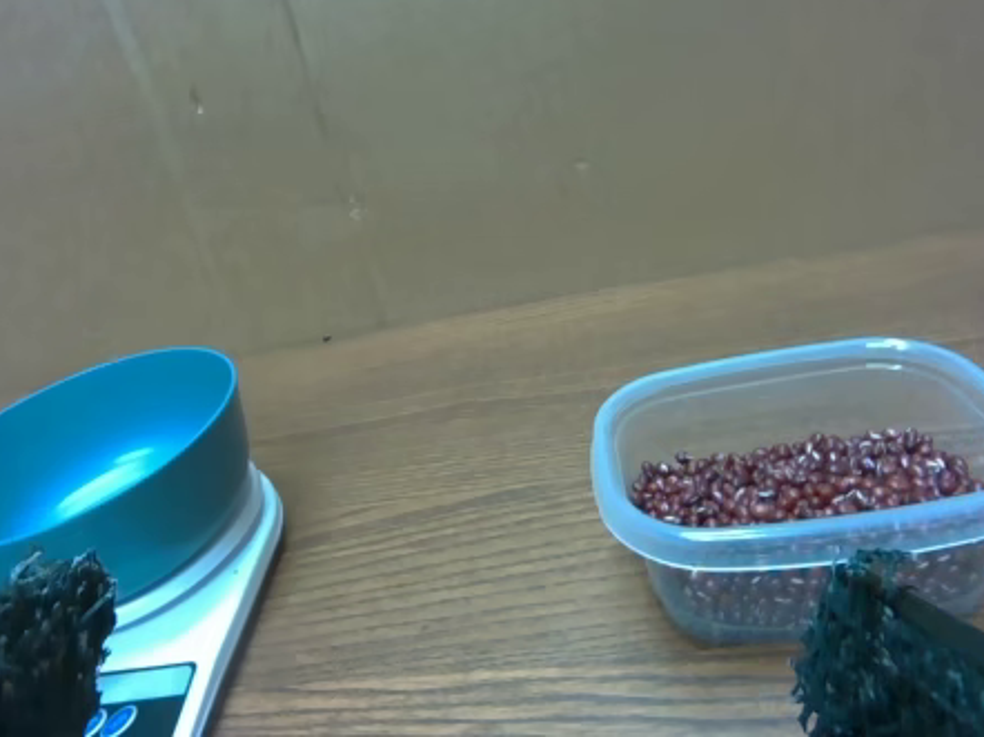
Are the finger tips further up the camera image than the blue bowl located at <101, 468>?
No.

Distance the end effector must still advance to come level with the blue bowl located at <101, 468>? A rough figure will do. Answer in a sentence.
That'd be 286 millimetres.

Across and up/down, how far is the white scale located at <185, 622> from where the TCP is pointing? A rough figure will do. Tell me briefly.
Just 134 millimetres to the left and 193 millimetres down.

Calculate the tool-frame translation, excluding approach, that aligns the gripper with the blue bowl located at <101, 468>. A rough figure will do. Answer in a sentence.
To center the blue bowl located at <101, 468> on the tool axis, the gripper moves 222 millimetres to the left and 182 millimetres down.

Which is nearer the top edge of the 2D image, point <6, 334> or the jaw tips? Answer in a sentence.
Point <6, 334> is nearer the top of the 2D image than the jaw tips.

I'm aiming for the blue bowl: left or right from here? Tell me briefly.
From what I can see, left.

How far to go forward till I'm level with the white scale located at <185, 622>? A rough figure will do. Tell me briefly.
179 millimetres ahead.

